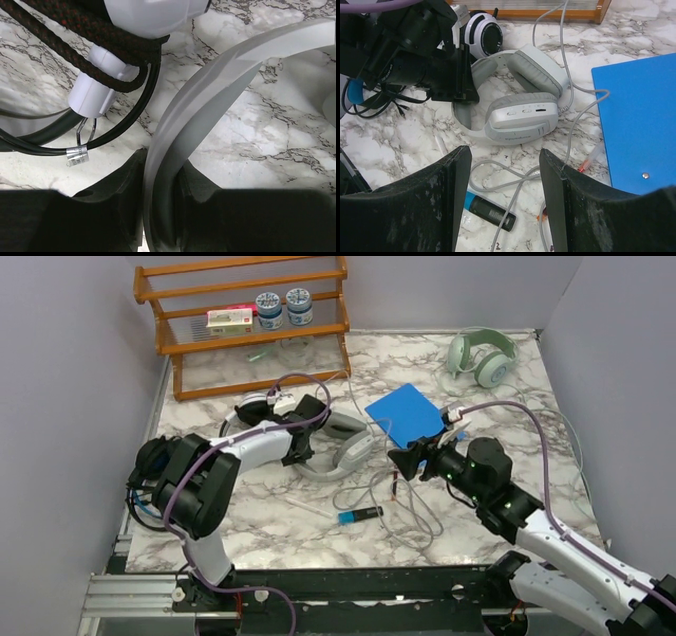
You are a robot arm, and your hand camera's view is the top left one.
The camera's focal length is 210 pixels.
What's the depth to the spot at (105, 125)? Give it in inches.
5.8in
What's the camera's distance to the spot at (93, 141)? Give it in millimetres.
111mm
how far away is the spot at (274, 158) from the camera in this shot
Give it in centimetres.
15.5cm
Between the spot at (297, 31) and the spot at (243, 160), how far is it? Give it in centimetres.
10.1cm
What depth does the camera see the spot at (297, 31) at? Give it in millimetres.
75mm
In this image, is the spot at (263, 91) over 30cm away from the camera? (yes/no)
No
